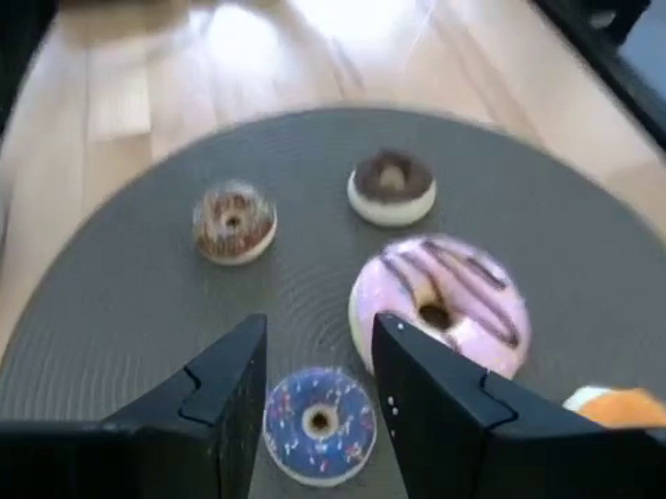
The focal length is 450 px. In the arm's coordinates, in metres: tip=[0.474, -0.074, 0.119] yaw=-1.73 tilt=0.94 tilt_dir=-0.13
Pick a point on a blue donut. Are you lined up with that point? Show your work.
Blue donut: pixel (319, 422)
Spot straight below the gripper: (318, 427)
Gap right in the picture ≈ 0.001 m
Gap up in the picture ≈ 0.002 m
Picture right, in the arm's axes = (cos(yaw), sin(yaw)) = (cos(-1.73), sin(-1.73)) = (-0.159, -0.987)
Picture up, in the arm's axes = (-sin(yaw), cos(yaw)) = (0.987, -0.159)
Move = gap right × picture right + gap up × picture up = 0.001 × (-0.159, -0.987) + 0.002 × (0.987, -0.159) = (0.002, -0.001) m
Goal = tip + move = (0.474, -0.074) + (0.002, -0.001) = (0.476, -0.075) m
Length of the move = √(0.002² + (-0.001)²) = 0.002 m
Lined up (within 0.02 m)? 0.002 < 0.02, so yes
